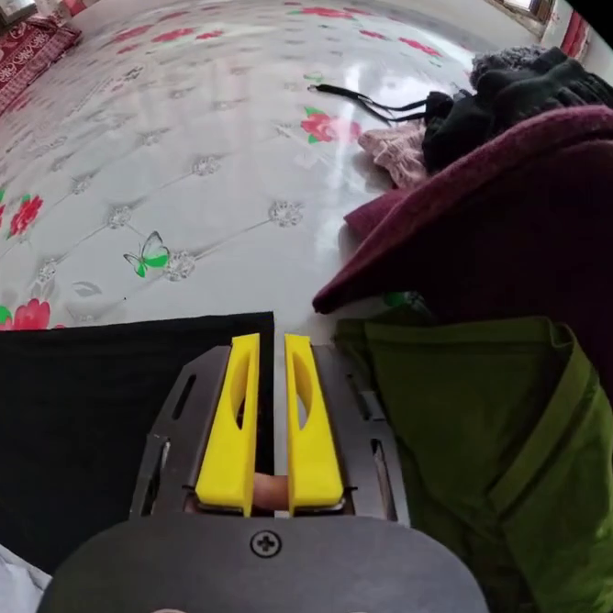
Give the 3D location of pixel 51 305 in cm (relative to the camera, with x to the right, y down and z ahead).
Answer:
(-33.9, -1.6, 23.8)

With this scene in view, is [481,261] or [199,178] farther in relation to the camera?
[199,178]

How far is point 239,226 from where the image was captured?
0.29 metres

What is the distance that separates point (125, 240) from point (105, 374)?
174mm

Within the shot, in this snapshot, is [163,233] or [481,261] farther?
[163,233]

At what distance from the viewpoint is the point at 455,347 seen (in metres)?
0.18

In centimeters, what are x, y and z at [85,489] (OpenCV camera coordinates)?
(-23.9, 19.9, 16.6)

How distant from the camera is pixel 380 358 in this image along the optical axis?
0.22 meters

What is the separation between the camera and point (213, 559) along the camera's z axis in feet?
0.11

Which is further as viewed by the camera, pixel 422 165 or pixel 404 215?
pixel 422 165

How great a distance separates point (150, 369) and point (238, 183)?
254 millimetres

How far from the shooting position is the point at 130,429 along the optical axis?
0.20 meters

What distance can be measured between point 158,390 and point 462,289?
0.914 feet

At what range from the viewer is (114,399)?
0.20 meters

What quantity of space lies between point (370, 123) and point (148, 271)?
0.42 meters

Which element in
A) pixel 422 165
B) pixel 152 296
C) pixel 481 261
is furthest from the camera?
pixel 422 165

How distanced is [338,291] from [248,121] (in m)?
0.34

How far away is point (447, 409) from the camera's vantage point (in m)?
0.17

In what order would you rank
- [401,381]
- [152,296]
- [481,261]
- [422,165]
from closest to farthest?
[481,261]
[401,381]
[152,296]
[422,165]

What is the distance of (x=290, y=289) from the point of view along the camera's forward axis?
273mm

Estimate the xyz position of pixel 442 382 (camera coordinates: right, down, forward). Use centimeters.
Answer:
(10.4, 5.2, 17.6)

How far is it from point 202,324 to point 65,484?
26.5 cm

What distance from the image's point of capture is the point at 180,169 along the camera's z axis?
0.32 m
